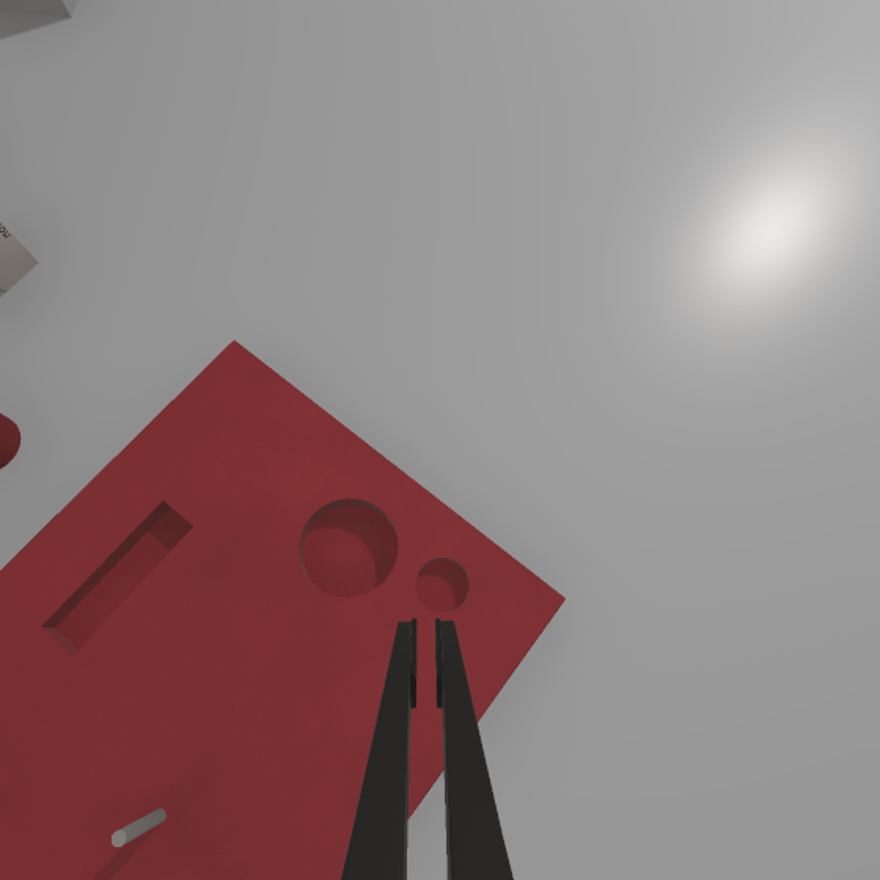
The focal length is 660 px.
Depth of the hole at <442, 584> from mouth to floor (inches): 0.2
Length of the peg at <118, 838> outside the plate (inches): 1.2
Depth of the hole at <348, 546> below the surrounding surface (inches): 0.4
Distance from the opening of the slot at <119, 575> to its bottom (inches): 0.4
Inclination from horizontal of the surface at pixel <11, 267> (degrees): 90
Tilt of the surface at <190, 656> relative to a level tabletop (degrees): 0
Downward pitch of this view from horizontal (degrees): 71
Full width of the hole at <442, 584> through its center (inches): 0.8
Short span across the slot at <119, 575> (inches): 0.6
